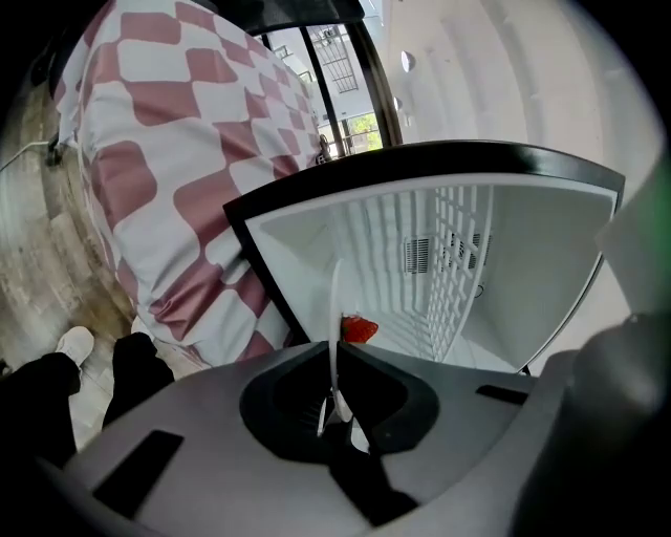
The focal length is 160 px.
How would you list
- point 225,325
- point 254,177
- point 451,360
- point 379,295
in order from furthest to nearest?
1. point 379,295
2. point 451,360
3. point 254,177
4. point 225,325

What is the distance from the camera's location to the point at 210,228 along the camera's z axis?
5.23 inches

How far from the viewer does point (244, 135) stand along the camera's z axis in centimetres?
16.9

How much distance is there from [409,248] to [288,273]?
0.852 ft

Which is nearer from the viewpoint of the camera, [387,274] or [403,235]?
[403,235]

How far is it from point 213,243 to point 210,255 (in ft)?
0.041

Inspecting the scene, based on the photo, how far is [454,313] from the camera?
0.197m

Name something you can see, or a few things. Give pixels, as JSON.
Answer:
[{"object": "strawberry", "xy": [358, 328]}]

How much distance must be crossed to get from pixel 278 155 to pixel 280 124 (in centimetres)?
9.1

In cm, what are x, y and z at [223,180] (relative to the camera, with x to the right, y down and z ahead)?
(-13.1, -10.2, 15.0)

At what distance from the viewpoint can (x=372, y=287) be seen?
15.78 inches

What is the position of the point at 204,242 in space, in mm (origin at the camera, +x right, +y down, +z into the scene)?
(-126, -24, 127)

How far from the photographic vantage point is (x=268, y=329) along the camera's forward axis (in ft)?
0.656

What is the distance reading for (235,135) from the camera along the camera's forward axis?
0.504 feet

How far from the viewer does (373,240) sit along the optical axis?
330 millimetres

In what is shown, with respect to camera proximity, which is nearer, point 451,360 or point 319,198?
point 319,198

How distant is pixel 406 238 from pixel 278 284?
0.868ft

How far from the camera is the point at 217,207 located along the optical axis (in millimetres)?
142
